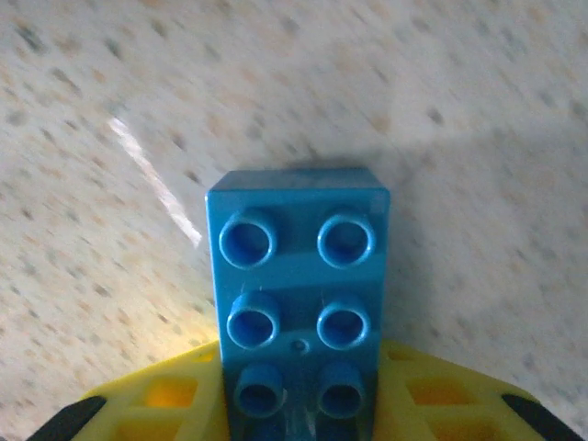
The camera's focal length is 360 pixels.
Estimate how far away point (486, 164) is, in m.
0.078
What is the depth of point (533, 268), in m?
0.084
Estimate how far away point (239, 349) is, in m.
0.070
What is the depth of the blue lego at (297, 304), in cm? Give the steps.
True size ≈ 3.1 cm
Endpoints: (216, 304), (381, 304)
Size in pixels = 381 − 216 = 165 px
Depth = focal length × true size ÷ size in pixels = 360 × 3.1 ÷ 165 = 6.8 cm
